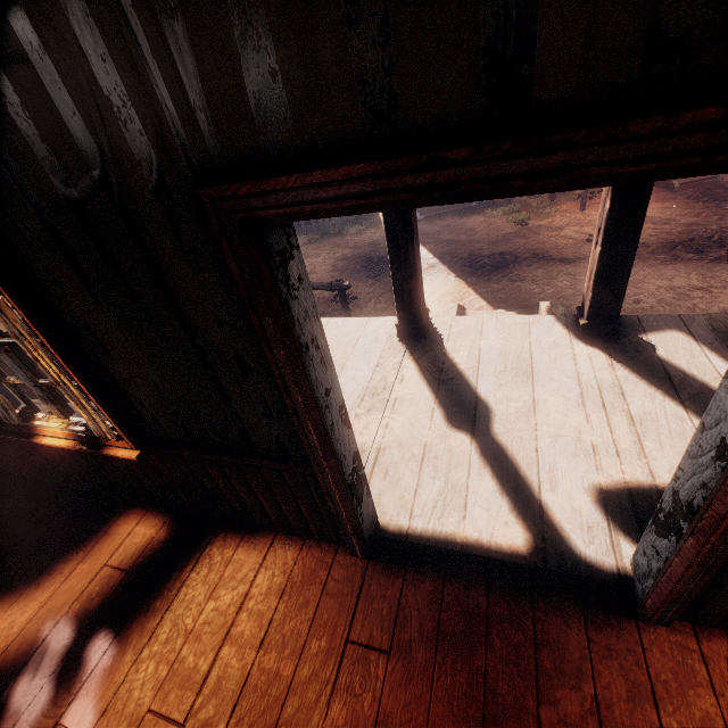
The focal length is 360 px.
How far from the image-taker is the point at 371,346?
14.6 feet

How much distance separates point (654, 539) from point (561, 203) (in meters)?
11.0

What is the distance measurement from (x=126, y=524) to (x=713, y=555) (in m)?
3.74

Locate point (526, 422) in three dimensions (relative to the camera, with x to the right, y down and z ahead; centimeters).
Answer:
(137, 50, 308)

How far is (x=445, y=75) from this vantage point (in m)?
0.86

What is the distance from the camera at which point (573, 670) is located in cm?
181

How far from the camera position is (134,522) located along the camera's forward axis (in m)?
3.01

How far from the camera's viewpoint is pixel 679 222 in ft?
26.2

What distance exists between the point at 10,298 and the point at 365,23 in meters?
2.02

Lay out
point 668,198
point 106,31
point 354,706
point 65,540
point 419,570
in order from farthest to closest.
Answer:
point 668,198
point 65,540
point 419,570
point 354,706
point 106,31

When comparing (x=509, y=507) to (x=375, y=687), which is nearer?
(x=375, y=687)

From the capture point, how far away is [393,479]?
2881mm

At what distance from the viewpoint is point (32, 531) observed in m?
3.13

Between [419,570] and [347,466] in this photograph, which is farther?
[419,570]

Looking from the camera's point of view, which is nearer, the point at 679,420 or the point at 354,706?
the point at 354,706

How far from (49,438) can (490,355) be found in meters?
3.94

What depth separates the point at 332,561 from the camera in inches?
96.9

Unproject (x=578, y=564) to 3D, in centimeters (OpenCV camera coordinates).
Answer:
(127, 119, 216)

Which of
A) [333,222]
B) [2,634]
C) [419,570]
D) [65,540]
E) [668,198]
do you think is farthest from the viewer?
[333,222]

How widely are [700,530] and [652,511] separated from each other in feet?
3.66

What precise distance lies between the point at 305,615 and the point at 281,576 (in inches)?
12.4

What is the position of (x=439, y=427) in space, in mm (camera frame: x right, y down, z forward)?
(668, 558, 3217)

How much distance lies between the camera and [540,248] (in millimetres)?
8219
